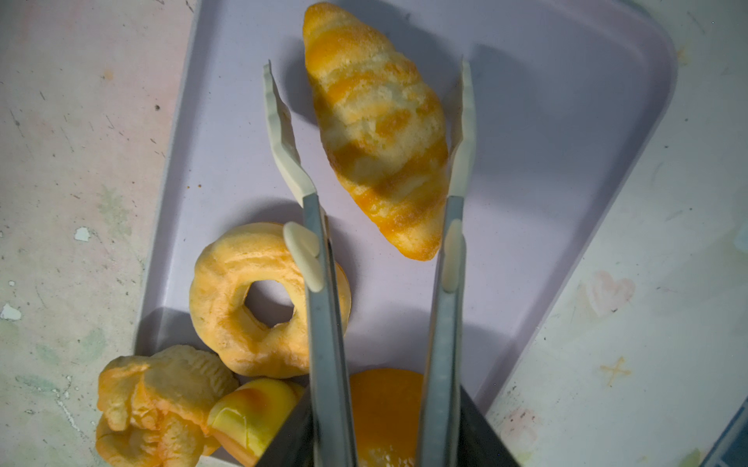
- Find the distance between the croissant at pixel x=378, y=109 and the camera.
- approximately 12.3 centimeters
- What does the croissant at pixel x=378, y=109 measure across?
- approximately 6.2 centimeters
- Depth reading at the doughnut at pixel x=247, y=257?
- approximately 16.3 centimeters
